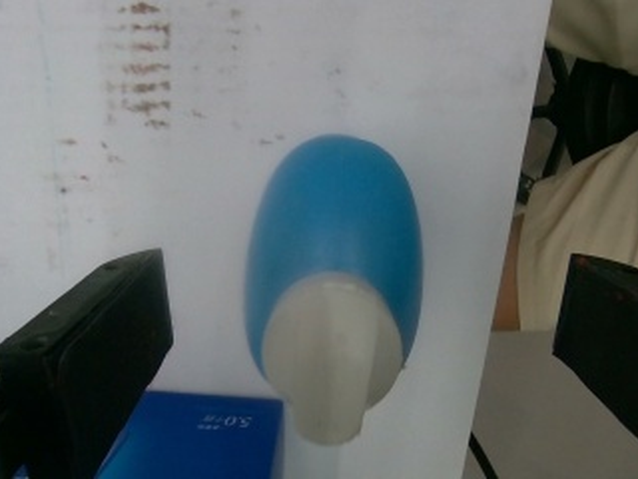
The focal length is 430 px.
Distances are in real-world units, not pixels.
distance from the spot at (0,104) to the spot at (232,76)? Tell me briefly.
Looks like 14.5 centimetres.
Between the spot at (535,276) and the spot at (0,104), which is further from where the shot was taken? Answer in a sentence.
The spot at (535,276) is deeper.
I want the depth gap: how far behind the spot at (296,450) is the spot at (605,422)? Tell me briefly.
Approximately 71.4 centimetres.
Camera-to-spot at (355,124) range? Tell me briefly.
28.3 centimetres.
hey which is further back, the spot at (232,76) or the spot at (611,388)
Answer in a sentence.
The spot at (232,76) is deeper.
distance from the spot at (611,388) to the spot at (535,276)? Answer in a sentence.
It's about 38.1 centimetres.
